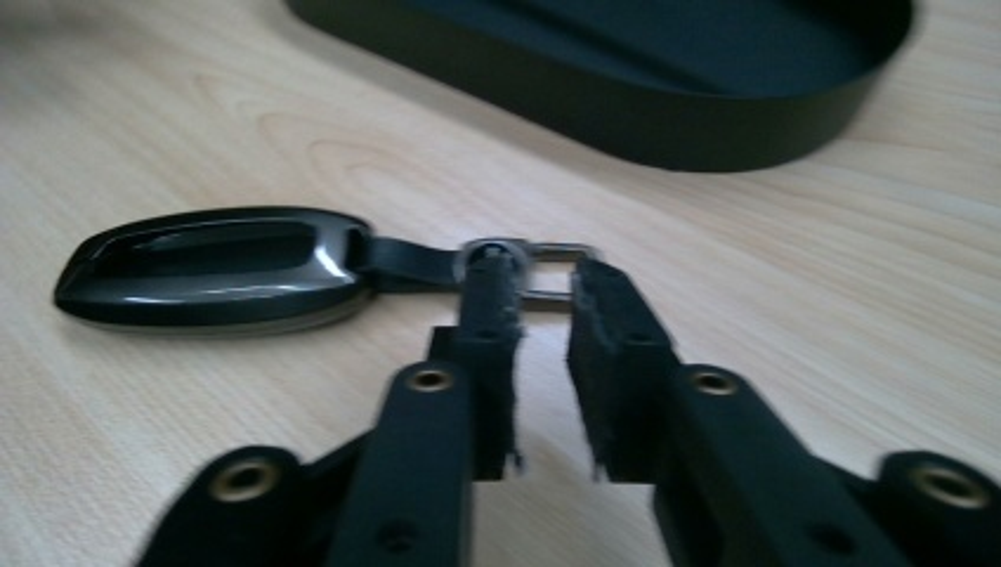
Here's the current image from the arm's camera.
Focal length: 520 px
The segment joining the black key fob at (227, 270) and the black oval tray at (721, 67) has a length of 0.20 m.
